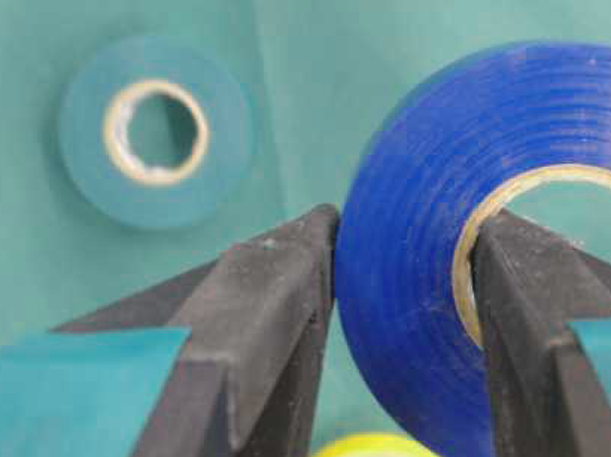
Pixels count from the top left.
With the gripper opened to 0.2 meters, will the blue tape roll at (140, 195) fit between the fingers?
Yes
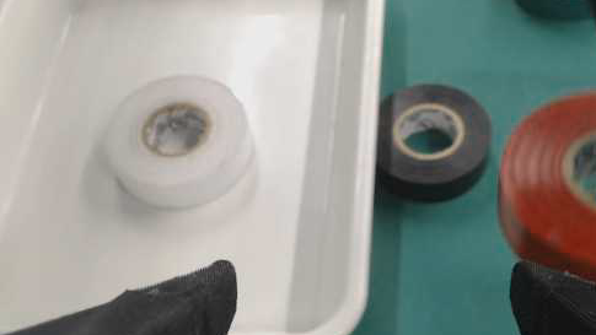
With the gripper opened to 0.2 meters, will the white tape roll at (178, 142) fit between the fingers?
Yes
